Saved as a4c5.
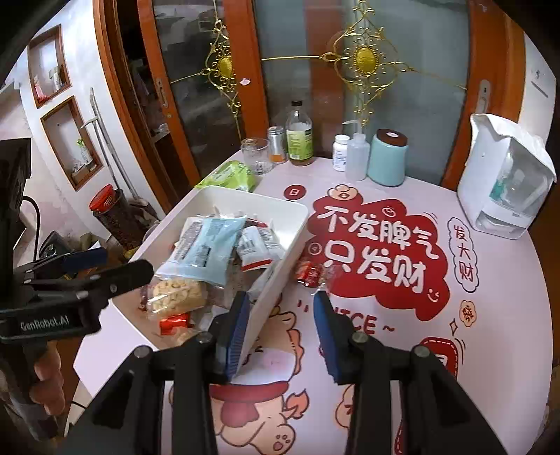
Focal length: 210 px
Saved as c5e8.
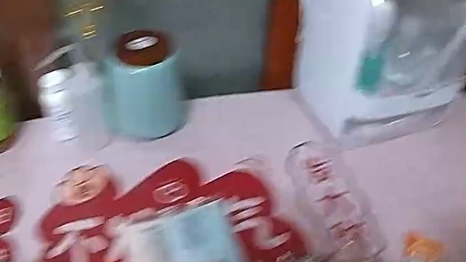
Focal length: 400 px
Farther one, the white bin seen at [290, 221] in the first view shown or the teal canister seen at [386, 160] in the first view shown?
The teal canister
